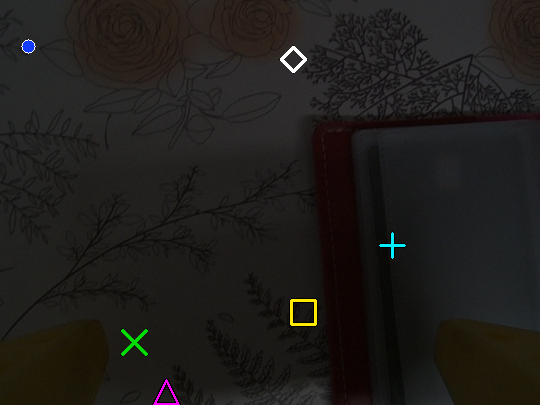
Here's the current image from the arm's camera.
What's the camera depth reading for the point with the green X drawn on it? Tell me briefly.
Looks like 4.6 inches.
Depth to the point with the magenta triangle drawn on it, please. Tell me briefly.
4.6 inches from the camera.
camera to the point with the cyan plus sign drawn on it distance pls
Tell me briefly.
Somewhere near 4.4 inches.
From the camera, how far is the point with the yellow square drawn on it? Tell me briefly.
About 4.7 inches.
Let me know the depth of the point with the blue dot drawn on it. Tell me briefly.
Estimated at 4.7 inches.
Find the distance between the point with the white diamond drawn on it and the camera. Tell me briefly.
It's about 4.9 inches away.
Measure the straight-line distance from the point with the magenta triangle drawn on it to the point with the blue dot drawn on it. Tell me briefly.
About 4.8 inches apart.
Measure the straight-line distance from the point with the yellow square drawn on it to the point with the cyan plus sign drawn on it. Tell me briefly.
approx 1.4 inches
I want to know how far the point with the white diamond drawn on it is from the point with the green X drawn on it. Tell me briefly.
That's roughly 4.2 inches.
